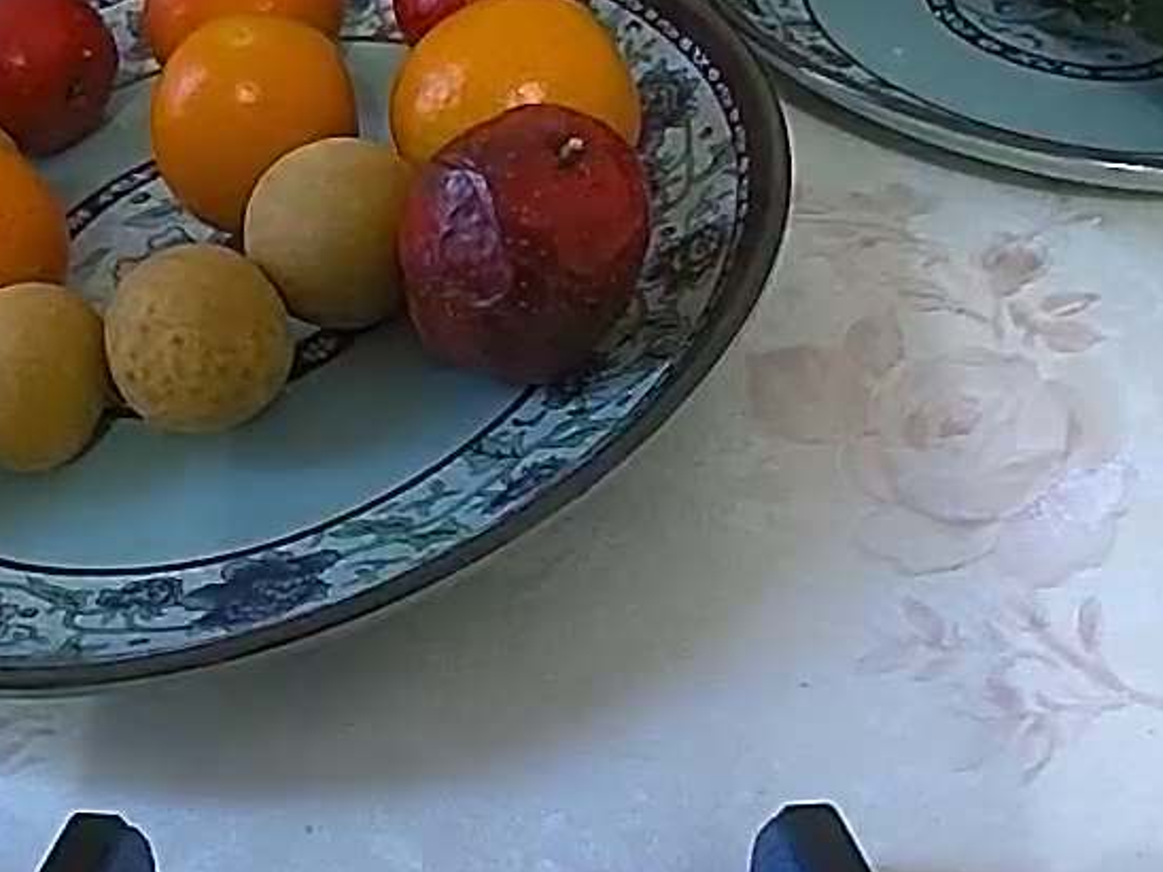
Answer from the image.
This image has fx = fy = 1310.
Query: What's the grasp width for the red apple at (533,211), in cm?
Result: around 2.9 cm
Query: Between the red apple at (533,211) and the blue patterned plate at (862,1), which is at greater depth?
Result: the blue patterned plate
